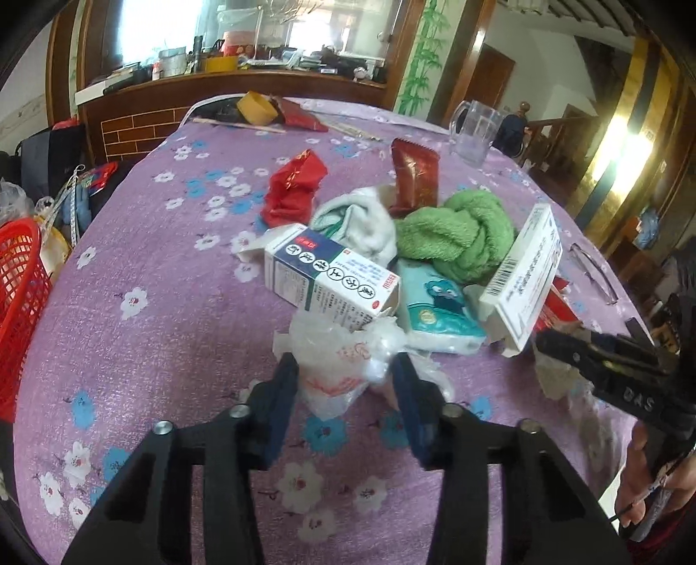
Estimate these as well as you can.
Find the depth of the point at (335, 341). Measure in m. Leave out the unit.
0.119
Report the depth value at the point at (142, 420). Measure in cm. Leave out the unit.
9.6
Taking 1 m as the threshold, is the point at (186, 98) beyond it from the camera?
no
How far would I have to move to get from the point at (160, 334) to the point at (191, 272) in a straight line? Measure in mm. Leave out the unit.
53
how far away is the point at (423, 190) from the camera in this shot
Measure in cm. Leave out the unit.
19.3
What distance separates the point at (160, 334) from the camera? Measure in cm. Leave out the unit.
13.0
